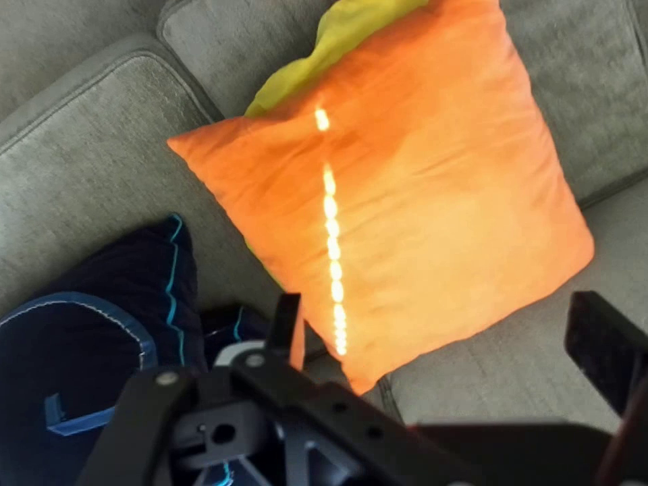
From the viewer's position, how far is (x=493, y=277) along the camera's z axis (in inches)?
23.16

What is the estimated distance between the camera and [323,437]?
0.084 metres

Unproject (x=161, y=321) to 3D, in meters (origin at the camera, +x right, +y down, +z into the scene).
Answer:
(-0.191, 0.093, 0.591)

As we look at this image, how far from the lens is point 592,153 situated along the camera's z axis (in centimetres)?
72.9

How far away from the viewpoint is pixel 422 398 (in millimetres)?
722

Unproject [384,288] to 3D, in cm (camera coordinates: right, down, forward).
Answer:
(7.1, 5.3, 57.4)

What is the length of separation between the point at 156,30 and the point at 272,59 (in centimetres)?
16.0

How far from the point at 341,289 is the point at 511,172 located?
0.228m

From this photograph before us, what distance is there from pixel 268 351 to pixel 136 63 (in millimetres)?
627

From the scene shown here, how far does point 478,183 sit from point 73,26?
0.641 m

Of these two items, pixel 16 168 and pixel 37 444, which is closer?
pixel 37 444

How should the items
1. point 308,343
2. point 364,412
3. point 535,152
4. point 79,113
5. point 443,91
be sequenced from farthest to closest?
1. point 308,343
2. point 79,113
3. point 535,152
4. point 443,91
5. point 364,412

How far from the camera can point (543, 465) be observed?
0.274ft

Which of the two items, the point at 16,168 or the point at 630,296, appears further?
the point at 16,168

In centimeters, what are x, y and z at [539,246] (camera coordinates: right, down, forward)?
(25.5, 0.4, 57.5)

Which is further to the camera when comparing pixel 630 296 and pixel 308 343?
pixel 308 343

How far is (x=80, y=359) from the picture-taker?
21.22 inches

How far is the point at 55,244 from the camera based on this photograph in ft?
2.360

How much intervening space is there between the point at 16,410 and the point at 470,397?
543mm

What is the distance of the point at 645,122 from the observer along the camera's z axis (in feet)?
2.346

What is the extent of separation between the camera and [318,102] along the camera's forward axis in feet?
1.663

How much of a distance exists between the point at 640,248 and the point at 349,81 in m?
0.463

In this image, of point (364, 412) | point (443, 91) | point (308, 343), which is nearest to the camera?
point (364, 412)
